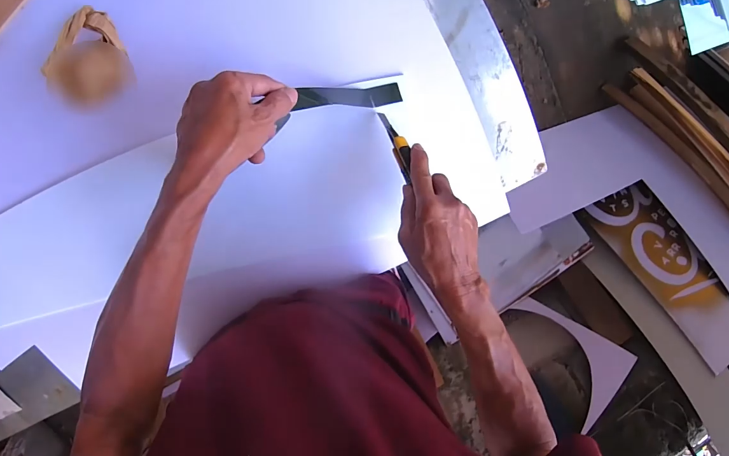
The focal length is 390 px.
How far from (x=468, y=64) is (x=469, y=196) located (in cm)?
17.1

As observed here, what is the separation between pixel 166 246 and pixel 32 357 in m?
0.603

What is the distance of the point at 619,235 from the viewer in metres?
1.056

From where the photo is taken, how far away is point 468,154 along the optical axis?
0.489 meters

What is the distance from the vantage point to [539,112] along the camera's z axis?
121.9cm

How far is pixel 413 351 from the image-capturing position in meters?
0.405

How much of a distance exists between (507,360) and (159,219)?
1.153 ft

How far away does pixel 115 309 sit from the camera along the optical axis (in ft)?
0.838

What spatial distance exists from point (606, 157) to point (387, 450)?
51.25 inches

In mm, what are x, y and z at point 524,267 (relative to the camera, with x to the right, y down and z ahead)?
(518, 108, 1178)

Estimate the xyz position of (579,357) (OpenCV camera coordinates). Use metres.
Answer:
(0.613, 0.324, 0.925)

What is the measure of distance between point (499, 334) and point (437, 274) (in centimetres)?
9.1

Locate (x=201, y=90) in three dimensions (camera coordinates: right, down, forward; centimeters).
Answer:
(-13.1, -12.1, 29.7)

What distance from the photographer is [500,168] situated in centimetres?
50.7

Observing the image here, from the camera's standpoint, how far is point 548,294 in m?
1.111

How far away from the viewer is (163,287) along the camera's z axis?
272 mm

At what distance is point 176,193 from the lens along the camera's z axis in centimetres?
26.6
